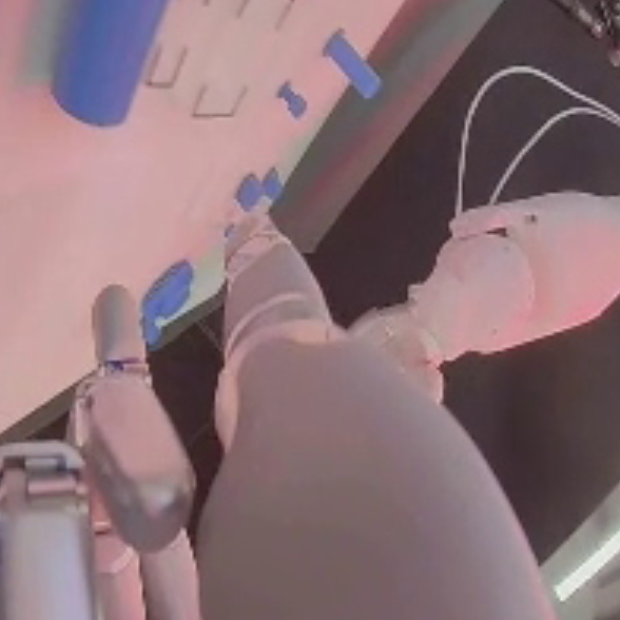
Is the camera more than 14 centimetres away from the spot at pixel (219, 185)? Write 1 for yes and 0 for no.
1
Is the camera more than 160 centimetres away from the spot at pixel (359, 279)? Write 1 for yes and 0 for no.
0
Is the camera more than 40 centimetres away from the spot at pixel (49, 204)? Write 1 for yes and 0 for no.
0
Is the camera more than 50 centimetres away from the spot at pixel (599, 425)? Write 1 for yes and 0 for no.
1
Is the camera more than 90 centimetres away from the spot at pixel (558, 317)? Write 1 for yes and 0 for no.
0
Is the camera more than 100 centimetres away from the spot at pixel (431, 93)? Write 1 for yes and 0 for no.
0
